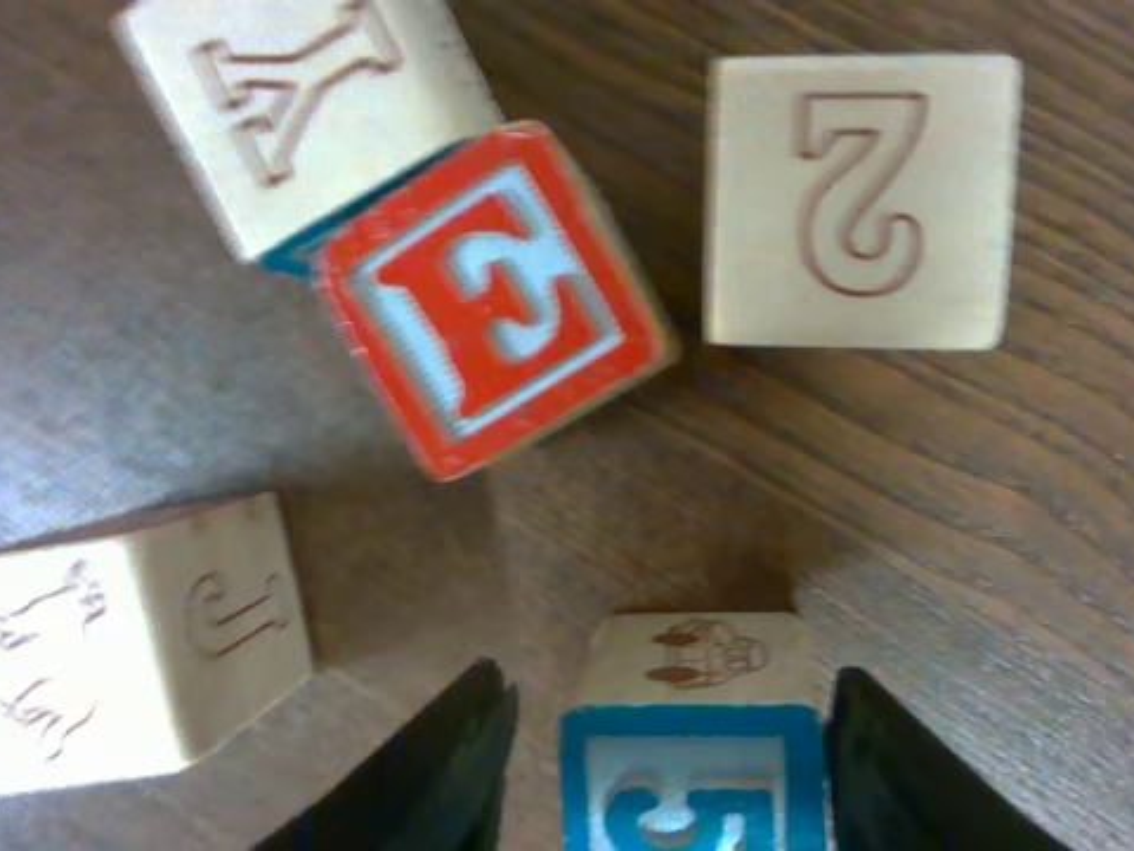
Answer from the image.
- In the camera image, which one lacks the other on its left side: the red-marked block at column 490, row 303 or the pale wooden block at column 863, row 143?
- the red-marked block
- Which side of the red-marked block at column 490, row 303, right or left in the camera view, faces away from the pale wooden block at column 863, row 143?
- left
